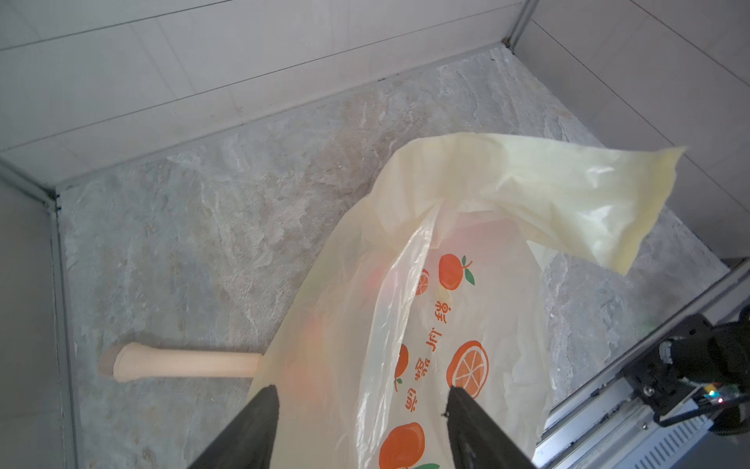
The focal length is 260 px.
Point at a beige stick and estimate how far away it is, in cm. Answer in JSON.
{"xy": [183, 366], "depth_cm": 37.5}
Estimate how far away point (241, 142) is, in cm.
52.4
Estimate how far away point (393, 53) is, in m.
0.634
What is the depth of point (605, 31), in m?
0.621
